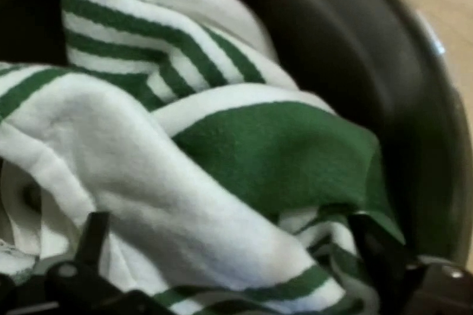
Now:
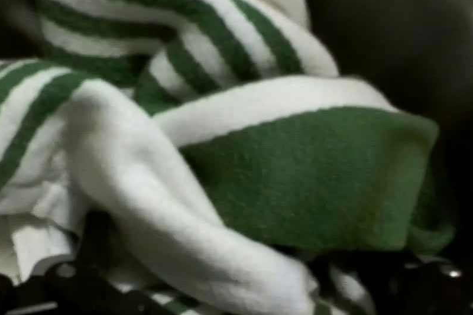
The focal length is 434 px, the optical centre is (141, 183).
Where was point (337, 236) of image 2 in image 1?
moved
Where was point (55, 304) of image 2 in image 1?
on the gripper
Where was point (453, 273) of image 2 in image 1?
on the gripper
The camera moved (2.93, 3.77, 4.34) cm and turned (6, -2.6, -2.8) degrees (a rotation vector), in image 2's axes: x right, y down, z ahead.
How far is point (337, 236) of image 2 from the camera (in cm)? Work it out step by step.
In image 1: it moved, so can't triangulate
Estimated depth ≈ 12.5 cm
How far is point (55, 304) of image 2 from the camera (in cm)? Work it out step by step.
In image 1: it moves with the camera, so can't triangulate
Estimated depth ≈ 11.0 cm
